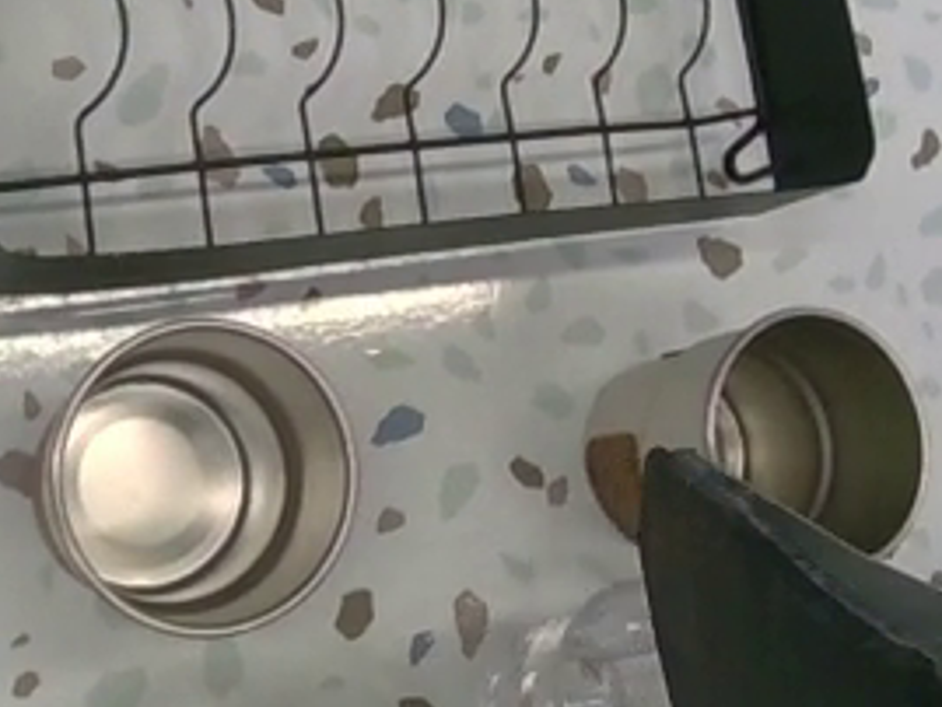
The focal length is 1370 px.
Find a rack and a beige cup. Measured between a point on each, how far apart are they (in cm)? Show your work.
Rack: at (292, 8), depth ≈ 45.8 cm
Beige cup: at (800, 404), depth ≈ 45.4 cm
Gap in the image plane ≈ 21.5 cm
Depth gap = 45.8 - 45.4 = 0.4 cm
Total distance = √(gap in the image plane² + depth gap²) = √(21.5² + 0.4²) = 21.5 cm
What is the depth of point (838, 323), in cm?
41.0
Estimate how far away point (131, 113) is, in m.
0.433
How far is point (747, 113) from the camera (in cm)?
49.0
